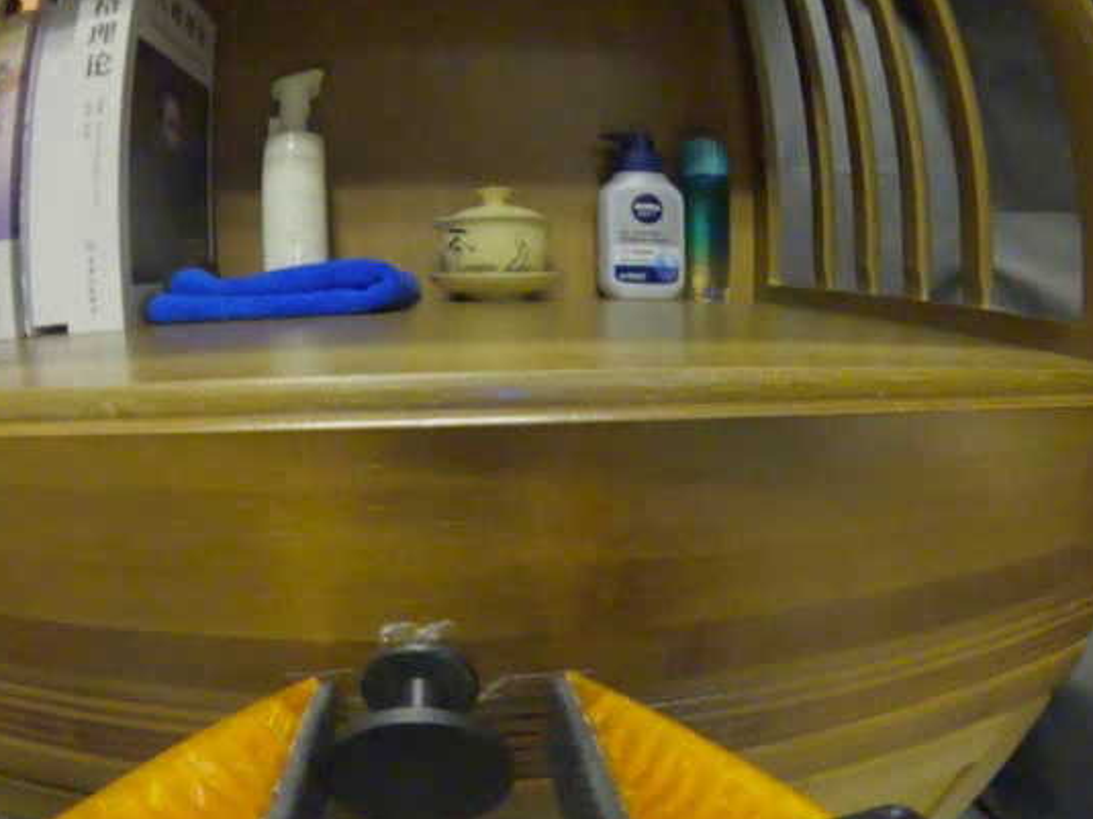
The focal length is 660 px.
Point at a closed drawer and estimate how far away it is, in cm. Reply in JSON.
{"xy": [146, 583], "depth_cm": 13.8}
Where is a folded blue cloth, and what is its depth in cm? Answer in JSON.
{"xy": [280, 291], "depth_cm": 33.6}
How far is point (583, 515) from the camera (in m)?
0.13
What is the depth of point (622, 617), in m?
0.14
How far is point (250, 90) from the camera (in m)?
0.43
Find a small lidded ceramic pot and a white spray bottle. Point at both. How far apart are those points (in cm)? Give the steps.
Small lidded ceramic pot: pixel (493, 239), depth ~ 39.5 cm
White spray bottle: pixel (297, 180), depth ~ 41.4 cm
Difference in the image plane ~ 14.5 cm
Depth difference = 41.4 - 39.5 = 1.9 cm
Distance = sqrt(difference in the image plane**2 + depth difference**2) = sqrt(14.5**2 + 1.9**2) = 14.6 cm
